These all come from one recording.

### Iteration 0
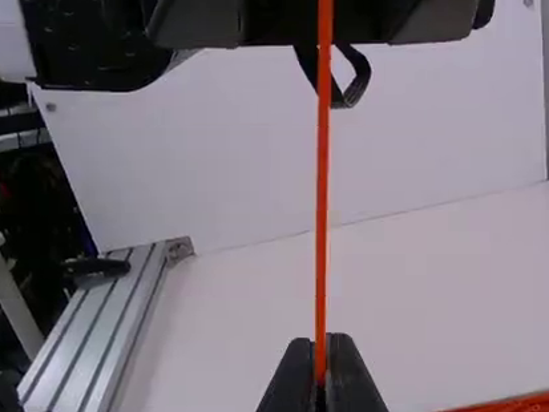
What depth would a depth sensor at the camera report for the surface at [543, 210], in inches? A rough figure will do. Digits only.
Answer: 31
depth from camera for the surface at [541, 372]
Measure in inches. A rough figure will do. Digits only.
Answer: 21
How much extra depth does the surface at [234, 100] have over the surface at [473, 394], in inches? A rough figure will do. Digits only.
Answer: 11
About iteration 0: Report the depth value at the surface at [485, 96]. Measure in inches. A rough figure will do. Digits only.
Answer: 31
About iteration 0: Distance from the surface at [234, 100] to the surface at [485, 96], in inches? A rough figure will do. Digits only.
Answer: 16

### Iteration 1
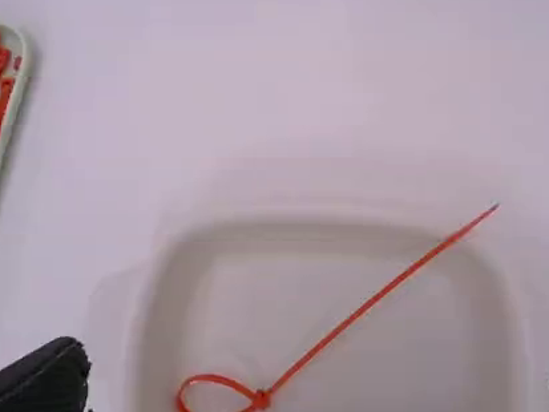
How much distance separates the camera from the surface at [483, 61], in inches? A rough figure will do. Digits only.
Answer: 13
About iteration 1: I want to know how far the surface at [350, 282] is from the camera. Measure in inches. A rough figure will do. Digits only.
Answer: 12
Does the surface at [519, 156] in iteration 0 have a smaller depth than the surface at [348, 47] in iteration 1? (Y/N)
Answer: N
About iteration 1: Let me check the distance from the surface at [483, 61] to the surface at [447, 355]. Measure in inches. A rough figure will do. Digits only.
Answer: 7
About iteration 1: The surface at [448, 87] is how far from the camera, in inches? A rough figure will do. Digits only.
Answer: 13
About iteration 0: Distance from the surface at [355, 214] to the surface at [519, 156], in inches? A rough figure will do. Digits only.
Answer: 11
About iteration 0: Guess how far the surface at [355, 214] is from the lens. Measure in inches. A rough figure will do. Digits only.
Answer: 35
